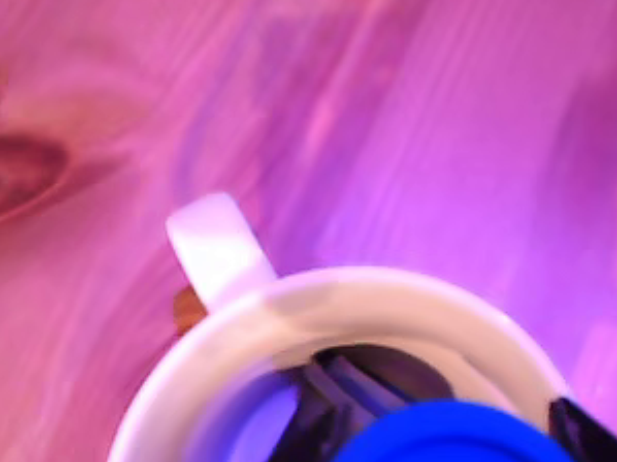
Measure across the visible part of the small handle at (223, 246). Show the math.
Real size: about 1.4 cm
Endpoints: (182, 267), (251, 233)
Size in pixels = sqrt((251 - 182)^2 + (267 - 233)^2) = 77 px
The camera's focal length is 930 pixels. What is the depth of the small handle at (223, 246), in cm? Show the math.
Distance = focal length * real size / size in pixels = 930 * 1.4 / 77 = 16.9 cm
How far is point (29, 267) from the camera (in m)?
0.237
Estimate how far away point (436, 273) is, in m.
0.243
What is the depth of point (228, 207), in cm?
17.8
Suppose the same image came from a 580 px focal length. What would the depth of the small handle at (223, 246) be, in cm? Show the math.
Distance = focal length * real size / size in pixels = 580 * 1.4 / 77 = 10.5 cm
